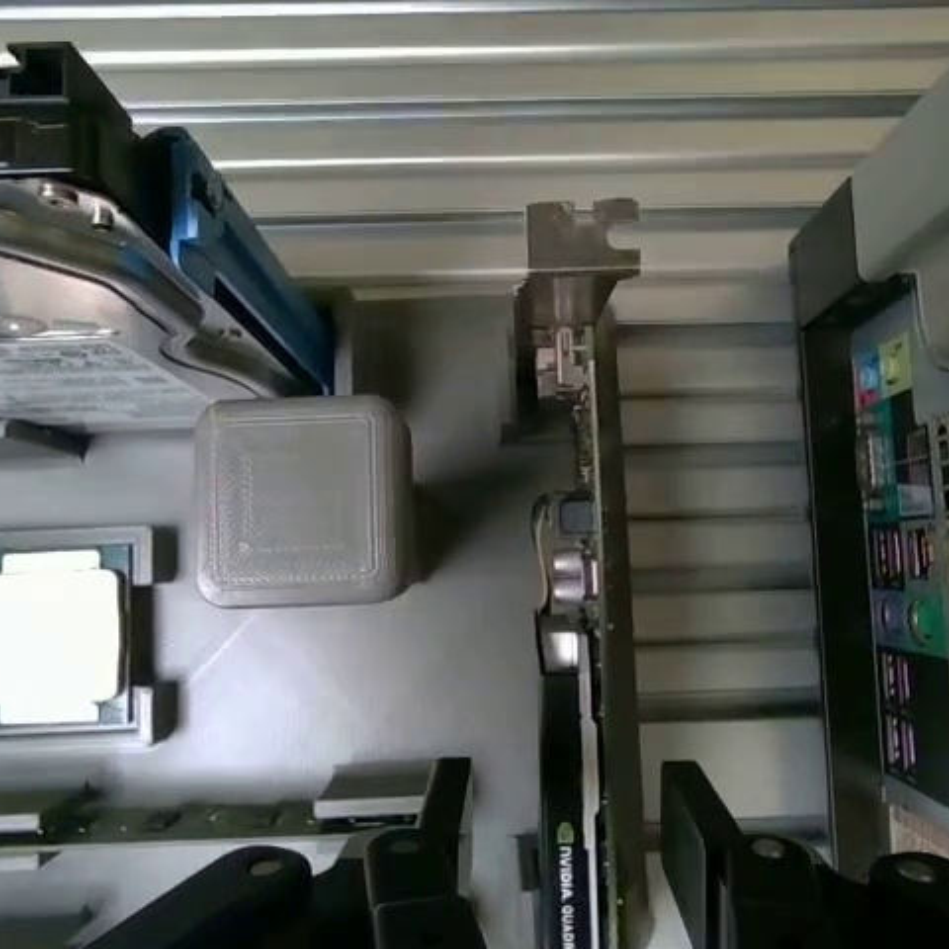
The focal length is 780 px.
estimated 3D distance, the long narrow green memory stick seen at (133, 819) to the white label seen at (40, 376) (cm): 13
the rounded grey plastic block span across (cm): 3
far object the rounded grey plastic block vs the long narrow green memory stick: long narrow green memory stick
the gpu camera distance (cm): 17
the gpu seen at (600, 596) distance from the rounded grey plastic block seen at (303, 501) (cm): 8
